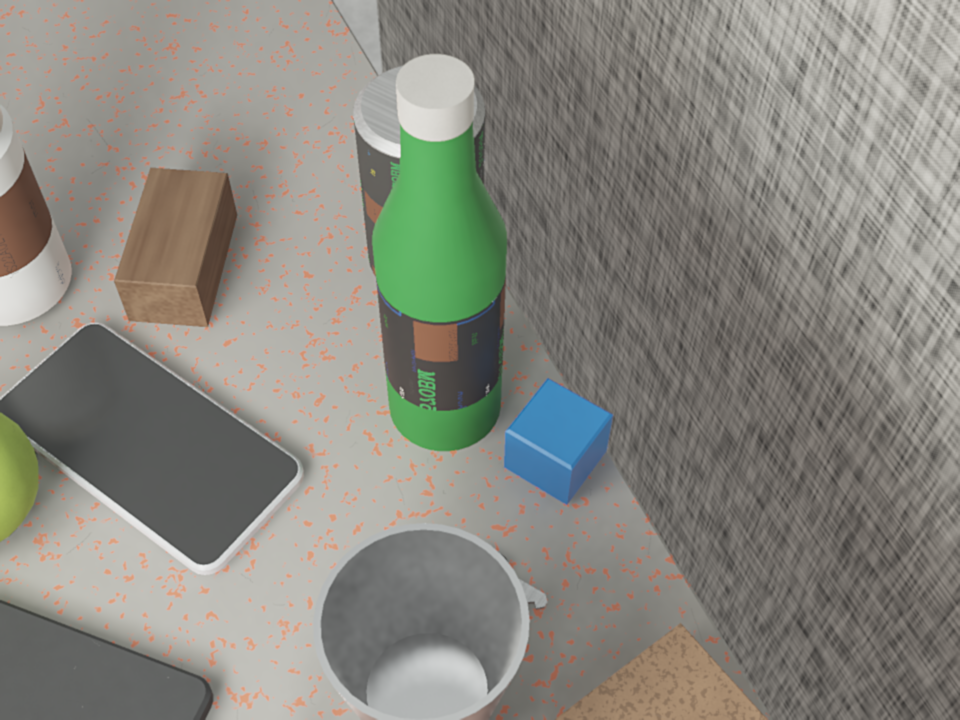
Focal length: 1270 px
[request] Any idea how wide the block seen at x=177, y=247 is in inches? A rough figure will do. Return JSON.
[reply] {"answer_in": 2}
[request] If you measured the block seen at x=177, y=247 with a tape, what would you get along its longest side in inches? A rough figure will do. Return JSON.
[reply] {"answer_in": 4}
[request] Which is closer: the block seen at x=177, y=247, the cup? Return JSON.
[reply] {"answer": "cup"}
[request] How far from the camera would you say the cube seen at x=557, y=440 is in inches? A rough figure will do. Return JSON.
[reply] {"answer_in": 24}
